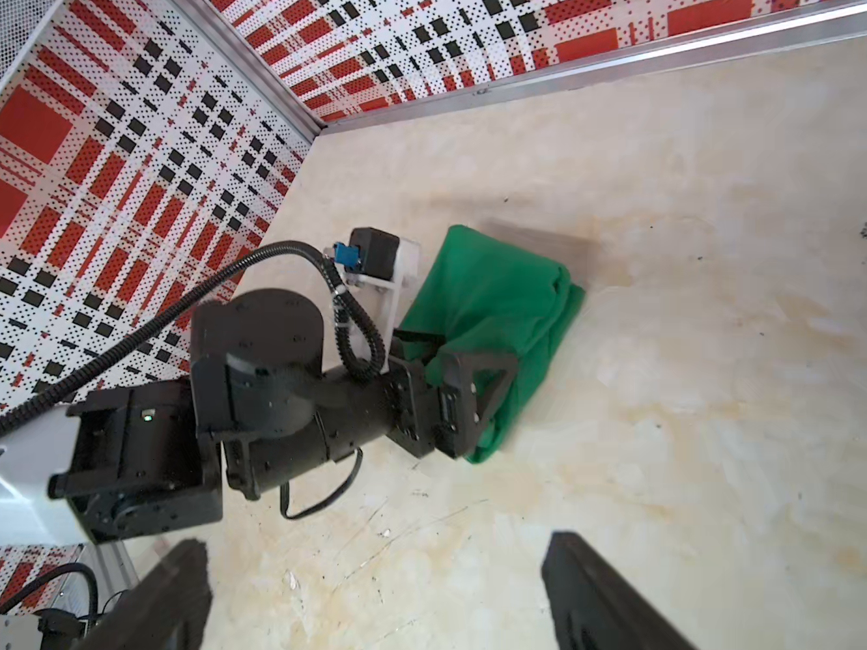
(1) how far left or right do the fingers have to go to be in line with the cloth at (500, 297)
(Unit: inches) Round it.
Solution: right by 4 in
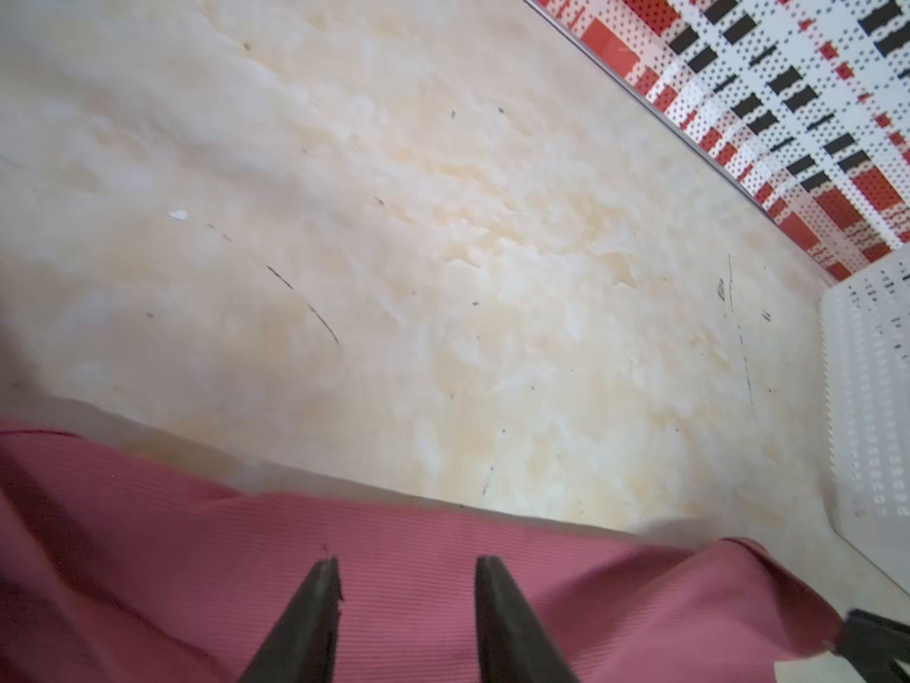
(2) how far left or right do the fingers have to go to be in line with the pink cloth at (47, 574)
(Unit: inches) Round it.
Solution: left by 4 in
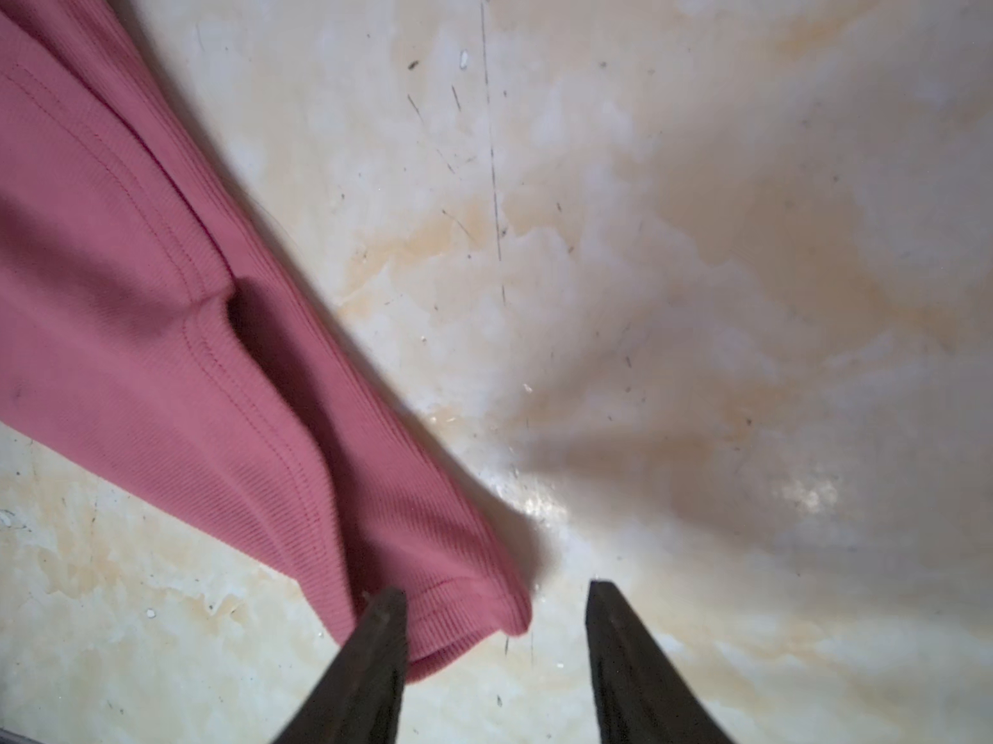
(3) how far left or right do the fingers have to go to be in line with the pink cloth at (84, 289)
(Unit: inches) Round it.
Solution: left by 6 in
